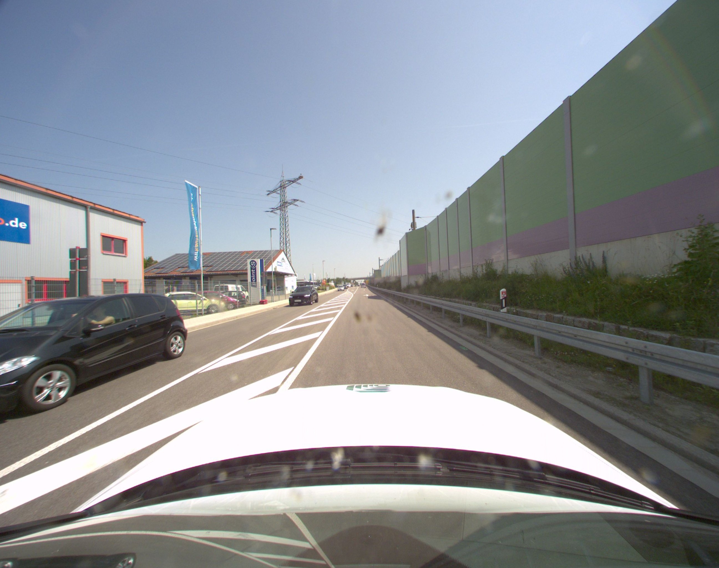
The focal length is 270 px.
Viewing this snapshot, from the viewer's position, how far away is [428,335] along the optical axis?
7.85 metres

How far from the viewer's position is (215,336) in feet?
30.4

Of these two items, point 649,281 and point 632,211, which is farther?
point 632,211

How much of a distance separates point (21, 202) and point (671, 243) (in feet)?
85.9

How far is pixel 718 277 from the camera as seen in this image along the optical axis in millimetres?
4467

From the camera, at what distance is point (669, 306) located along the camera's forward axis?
473 centimetres

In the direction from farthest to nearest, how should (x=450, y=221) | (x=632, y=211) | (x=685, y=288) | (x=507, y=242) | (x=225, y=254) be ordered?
(x=225, y=254)
(x=450, y=221)
(x=507, y=242)
(x=632, y=211)
(x=685, y=288)

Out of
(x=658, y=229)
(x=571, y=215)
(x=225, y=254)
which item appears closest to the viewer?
(x=658, y=229)

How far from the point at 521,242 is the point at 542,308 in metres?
3.95

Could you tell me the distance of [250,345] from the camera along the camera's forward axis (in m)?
7.26

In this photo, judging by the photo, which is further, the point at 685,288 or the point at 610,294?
the point at 610,294

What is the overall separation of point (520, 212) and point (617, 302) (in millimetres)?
6166

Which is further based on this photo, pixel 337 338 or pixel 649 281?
pixel 337 338

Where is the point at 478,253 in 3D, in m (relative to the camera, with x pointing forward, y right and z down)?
(14.88, 6.29, -1.57)

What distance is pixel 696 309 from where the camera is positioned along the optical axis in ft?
14.1

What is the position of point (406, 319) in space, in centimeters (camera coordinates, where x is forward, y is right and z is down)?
(1144, 177, 156)

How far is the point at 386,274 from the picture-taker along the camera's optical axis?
6672 cm

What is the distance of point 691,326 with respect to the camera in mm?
4211

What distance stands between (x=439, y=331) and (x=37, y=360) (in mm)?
8548

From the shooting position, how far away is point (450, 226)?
19.1m

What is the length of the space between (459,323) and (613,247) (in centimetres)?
467

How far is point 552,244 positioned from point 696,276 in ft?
14.6

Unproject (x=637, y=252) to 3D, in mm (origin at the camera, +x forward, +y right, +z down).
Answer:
(6319, 6407, -686)
